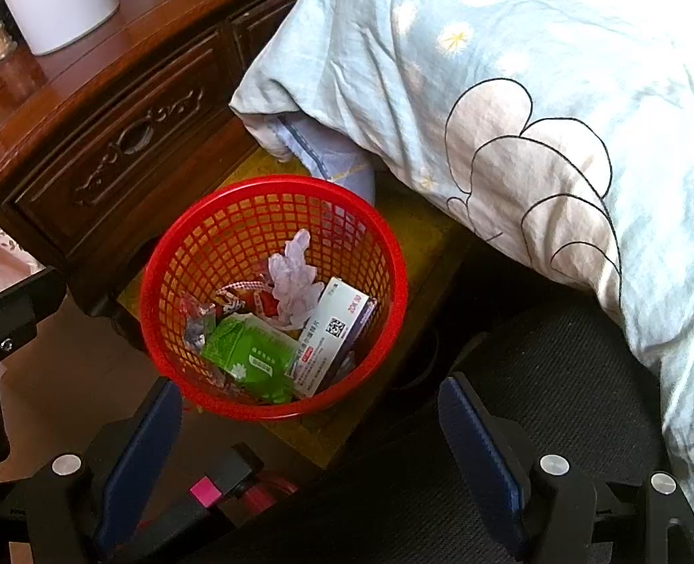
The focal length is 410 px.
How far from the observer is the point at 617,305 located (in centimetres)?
13.5

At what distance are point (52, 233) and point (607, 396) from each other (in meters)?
0.514

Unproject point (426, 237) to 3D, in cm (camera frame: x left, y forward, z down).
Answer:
(-10.3, 52.3, -5.7)

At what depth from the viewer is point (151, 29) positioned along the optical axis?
36.0 centimetres

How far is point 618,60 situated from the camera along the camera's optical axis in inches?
6.01

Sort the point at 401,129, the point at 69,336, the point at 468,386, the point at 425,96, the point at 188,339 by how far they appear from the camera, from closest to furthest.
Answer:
the point at 468,386 < the point at 425,96 < the point at 401,129 < the point at 188,339 < the point at 69,336

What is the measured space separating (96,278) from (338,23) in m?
0.437

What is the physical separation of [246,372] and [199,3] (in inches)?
16.31

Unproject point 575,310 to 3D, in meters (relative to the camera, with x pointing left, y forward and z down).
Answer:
(-0.104, 0.167, 0.013)

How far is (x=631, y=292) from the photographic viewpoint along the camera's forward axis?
0.126 m

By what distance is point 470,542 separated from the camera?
12.1cm

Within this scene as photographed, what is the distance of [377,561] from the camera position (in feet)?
0.400

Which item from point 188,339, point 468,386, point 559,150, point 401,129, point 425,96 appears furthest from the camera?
point 188,339

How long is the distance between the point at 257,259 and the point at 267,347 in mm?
124

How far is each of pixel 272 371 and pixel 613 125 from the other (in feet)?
0.958

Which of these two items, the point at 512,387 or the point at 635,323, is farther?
the point at 512,387

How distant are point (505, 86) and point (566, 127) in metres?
0.036

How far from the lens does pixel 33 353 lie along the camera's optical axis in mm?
721

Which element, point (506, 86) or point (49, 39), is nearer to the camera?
point (506, 86)

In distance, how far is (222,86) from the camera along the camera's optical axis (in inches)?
19.34

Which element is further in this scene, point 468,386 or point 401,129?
point 401,129

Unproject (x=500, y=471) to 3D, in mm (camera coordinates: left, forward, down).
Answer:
(-32, 74, 39)

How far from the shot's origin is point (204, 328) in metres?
0.330
